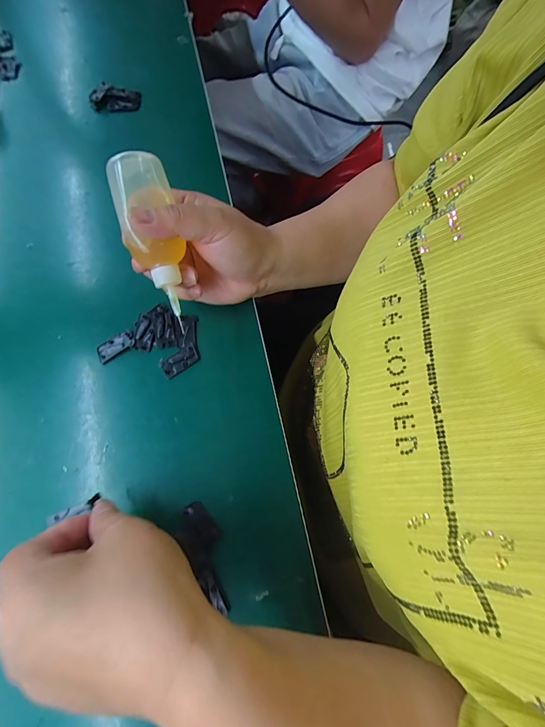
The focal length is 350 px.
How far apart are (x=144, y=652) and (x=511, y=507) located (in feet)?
0.527

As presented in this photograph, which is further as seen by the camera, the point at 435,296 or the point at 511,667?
the point at 435,296

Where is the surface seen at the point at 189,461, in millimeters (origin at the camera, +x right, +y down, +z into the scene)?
(-67, 79, 279)

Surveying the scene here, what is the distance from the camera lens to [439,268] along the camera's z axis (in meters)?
0.187

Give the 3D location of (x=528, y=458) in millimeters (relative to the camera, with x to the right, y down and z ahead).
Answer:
(101, 38, 137)

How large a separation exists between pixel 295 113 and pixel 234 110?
108 millimetres

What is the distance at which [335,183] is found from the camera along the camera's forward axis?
31.44 inches

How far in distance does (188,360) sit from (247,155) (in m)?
0.464

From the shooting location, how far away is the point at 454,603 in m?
0.148

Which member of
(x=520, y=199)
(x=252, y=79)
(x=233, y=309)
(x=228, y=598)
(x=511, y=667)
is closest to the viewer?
(x=511, y=667)

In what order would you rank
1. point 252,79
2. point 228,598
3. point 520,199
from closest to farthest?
point 520,199 < point 228,598 < point 252,79

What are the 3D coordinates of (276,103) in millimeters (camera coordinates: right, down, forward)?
(6, -446, 592)

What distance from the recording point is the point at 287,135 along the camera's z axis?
0.608 metres

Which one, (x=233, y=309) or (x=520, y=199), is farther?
(x=233, y=309)

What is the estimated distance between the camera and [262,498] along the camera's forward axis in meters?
0.277

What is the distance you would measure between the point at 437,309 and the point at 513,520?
4.05 inches

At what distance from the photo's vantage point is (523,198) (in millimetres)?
161

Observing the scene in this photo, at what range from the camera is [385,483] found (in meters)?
0.178

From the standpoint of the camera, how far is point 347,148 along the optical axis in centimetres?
65.0

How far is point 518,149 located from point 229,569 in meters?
0.310

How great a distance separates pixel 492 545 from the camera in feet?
0.429

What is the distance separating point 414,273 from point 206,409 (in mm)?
188

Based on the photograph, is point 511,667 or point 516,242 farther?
point 516,242
